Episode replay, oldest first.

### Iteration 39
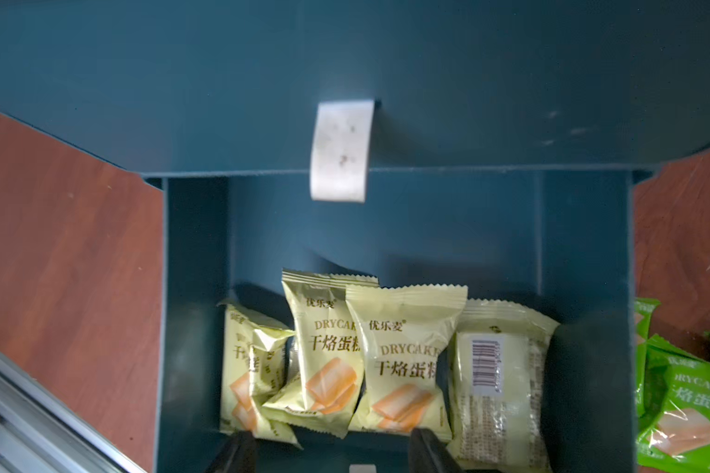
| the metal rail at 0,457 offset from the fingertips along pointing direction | 5.2 inches |

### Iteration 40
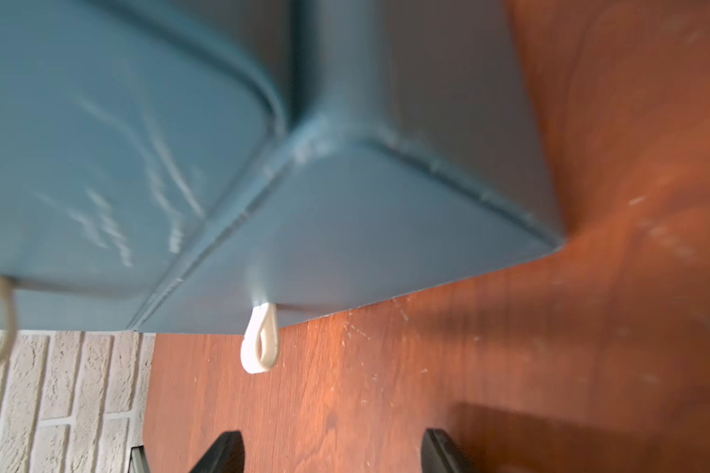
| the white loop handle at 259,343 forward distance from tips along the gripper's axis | 1.1 inches |
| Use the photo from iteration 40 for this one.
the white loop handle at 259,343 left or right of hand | left |
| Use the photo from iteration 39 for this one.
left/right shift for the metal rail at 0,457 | 12.9 inches to the left |
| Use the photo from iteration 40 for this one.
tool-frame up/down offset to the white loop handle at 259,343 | 0.7 inches up |
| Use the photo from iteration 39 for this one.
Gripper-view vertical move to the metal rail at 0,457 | down |
